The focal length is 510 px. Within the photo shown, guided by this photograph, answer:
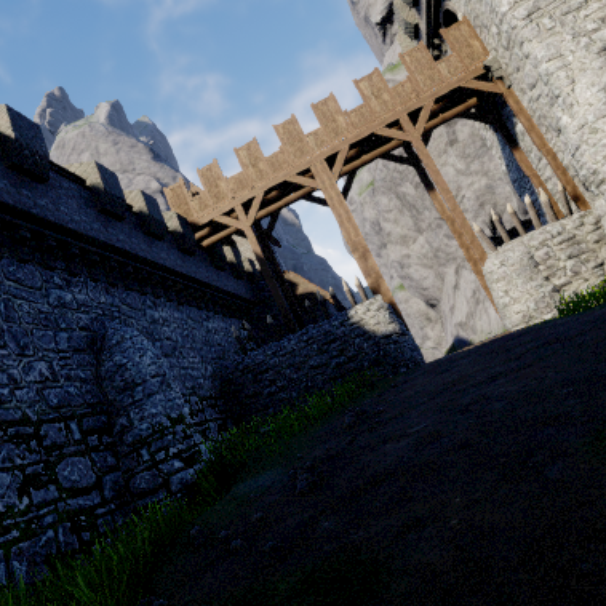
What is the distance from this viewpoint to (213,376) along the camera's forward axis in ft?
68.7

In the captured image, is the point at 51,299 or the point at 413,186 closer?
the point at 51,299

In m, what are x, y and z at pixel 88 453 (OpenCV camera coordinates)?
(-5.05, 3.53, 11.62)

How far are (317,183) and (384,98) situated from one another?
14.9 feet

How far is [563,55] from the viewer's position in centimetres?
1770

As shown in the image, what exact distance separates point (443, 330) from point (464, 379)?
177 ft

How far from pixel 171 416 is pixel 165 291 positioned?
750 centimetres

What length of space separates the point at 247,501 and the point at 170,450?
15.5ft

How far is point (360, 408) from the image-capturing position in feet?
41.4

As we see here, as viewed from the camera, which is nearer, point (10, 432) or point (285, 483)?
point (285, 483)

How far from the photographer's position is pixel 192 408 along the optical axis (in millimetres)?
17836

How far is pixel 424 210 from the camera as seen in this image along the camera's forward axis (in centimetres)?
5584

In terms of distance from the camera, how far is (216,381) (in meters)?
21.0

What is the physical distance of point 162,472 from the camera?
1252cm

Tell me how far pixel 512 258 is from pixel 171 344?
12819mm

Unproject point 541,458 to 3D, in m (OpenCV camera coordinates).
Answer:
(2.32, 1.53, 5.49)

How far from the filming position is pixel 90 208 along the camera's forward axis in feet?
51.9

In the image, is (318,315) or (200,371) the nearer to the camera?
(200,371)

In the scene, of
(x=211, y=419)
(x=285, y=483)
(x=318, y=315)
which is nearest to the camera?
(x=285, y=483)

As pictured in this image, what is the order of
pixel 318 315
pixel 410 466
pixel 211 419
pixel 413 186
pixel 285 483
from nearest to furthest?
pixel 410 466
pixel 285 483
pixel 211 419
pixel 318 315
pixel 413 186

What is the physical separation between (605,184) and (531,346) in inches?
339

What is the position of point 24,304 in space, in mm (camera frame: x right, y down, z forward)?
(-6715, 52, 11605)

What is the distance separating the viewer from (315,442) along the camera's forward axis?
11.6m
